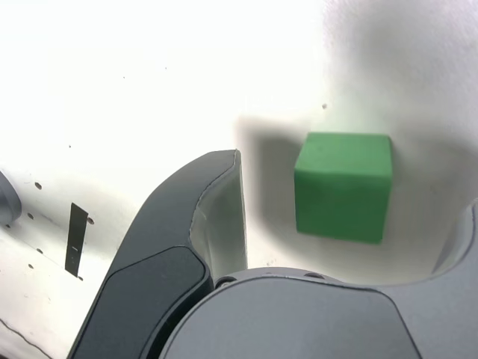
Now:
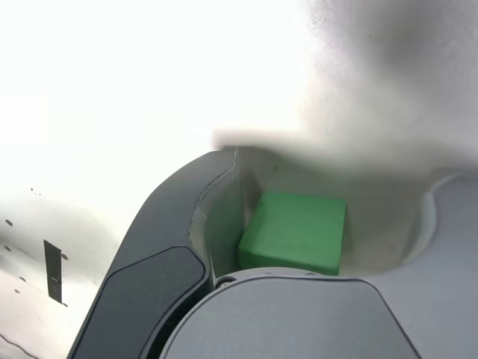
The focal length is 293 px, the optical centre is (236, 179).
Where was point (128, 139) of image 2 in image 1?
[182, 84]
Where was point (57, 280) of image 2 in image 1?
[78, 249]
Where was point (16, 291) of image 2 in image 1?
[30, 266]
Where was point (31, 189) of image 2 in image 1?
[69, 146]
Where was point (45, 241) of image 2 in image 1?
[73, 204]
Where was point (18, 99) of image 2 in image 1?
[75, 48]
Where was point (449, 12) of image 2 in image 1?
out of view
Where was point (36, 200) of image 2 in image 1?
[72, 157]
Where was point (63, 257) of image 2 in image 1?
[88, 221]
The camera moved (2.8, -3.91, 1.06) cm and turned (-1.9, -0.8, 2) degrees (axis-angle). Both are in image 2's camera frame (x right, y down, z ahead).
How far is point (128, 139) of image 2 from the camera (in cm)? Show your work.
In image 1: (182, 84)
Lens distortion: small
Without the rotation = (182, 84) rotated by (1.9, 0.8, -2) degrees = (182, 75)
Disparity in y = 75 − 139 = -64 px
Pixels from centre = 75 − 179 = -104 px
Depth = (focal length × move down − pixels from centre × move ahead) / disparity = (293 × (-3.91) − (-104) × 1.06) / (-64) = (-1145.63 − (-110.24)) / (-64) = -1035.39 / (-64) = 16.2 cm
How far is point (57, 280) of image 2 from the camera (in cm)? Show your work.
In image 1: (78, 249)
Lens distortion: small
Without the rotation = (78, 249) rotated by (1.9, 0.8, -2) degrees = (87, 244)
Disparity in y = 244 − 280 = -36 px
Pixels from centre = 244 − 179 = 65 px
Depth = (focal length × move down − pixels from centre × move ahead) / disparity = (293 × (-3.91) − 65 × 1.06) / (-36) = (-1145.63 − 68.9) / (-36) = -1214.53 / (-36) = 33.7 cm
